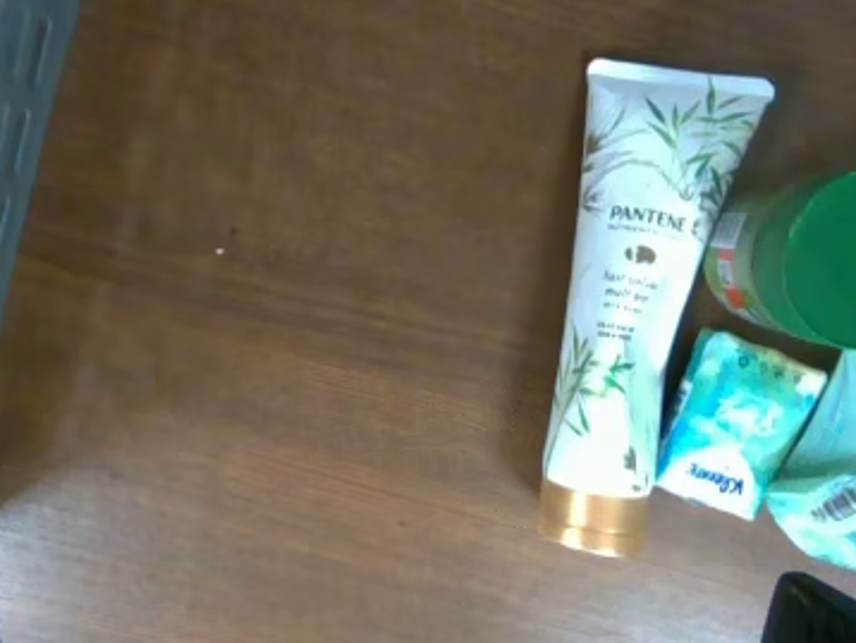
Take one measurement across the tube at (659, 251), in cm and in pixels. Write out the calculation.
Real span ≈ 21.0 cm
Edges: (623, 554), (681, 73)
Span in the image = √((681 - 623)² + (554 - 73)²) = 484 px
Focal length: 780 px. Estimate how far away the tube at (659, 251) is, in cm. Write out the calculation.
Distance from the camera = focal length × real span / span in the image = 780 × 21.0 / 484 = 33.8 cm
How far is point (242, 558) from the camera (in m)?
0.393
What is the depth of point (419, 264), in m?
0.366
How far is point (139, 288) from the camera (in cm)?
37.4
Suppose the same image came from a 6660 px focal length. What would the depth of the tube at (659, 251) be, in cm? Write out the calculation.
Distance from the camera = focal length × real span / span in the image = 6660 × 21.0 / 484 = 289.0 cm
